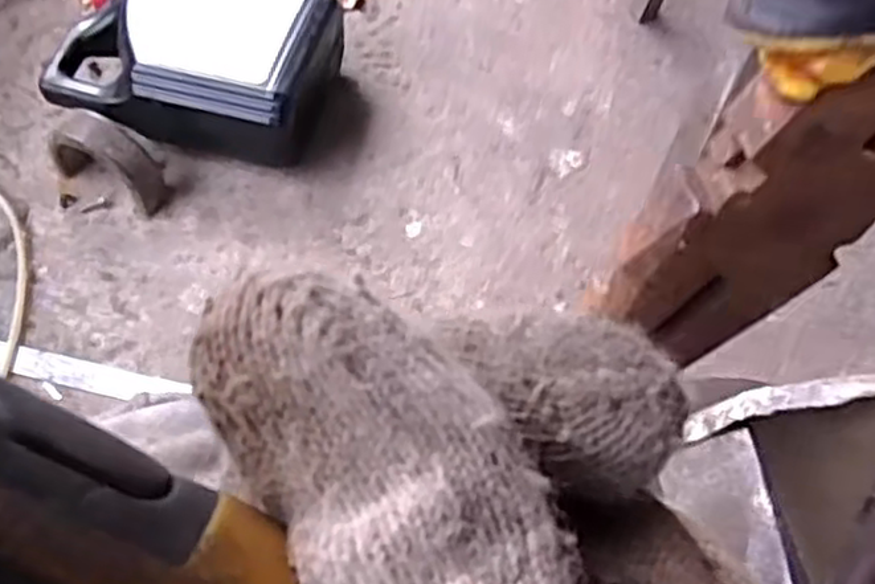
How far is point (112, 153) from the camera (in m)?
0.90
